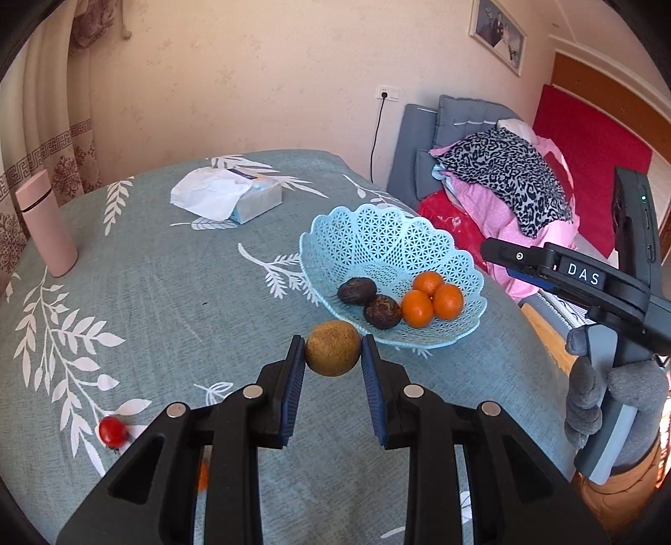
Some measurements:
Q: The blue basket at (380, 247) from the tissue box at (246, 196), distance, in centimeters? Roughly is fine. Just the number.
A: 20
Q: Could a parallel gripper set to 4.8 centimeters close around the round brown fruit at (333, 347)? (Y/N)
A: Y
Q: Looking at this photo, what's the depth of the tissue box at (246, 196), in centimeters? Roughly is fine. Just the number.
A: 34
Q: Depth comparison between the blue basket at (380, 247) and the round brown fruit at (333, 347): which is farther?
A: blue basket
